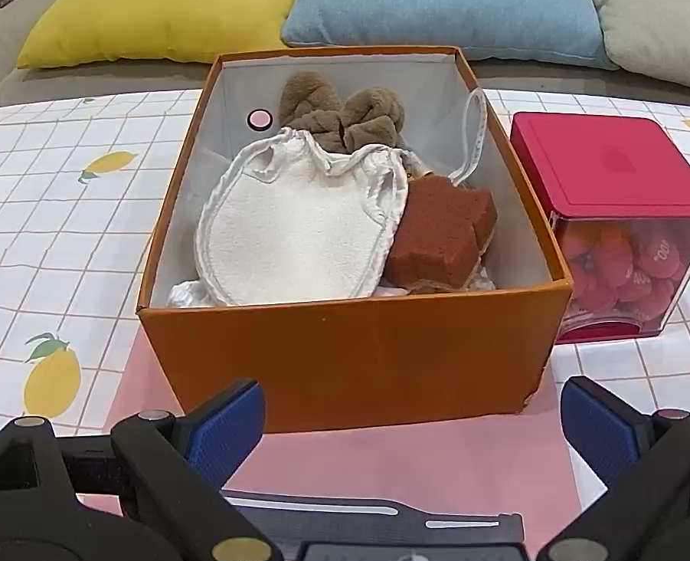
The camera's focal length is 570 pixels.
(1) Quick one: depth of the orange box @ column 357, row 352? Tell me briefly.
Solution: Around 28.2 cm.
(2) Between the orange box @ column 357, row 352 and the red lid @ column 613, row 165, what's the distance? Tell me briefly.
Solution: Around 20.0 cm.
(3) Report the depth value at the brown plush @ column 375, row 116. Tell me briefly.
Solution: The brown plush @ column 375, row 116 sits about 41.9 cm away.
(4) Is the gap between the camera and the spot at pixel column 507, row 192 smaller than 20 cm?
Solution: Nope.
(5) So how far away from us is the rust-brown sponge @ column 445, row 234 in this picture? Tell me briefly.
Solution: Around 33.2 cm.
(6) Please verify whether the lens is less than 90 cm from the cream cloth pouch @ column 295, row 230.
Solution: Yep.
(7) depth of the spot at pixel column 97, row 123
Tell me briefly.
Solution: 60.5 cm, roughly.
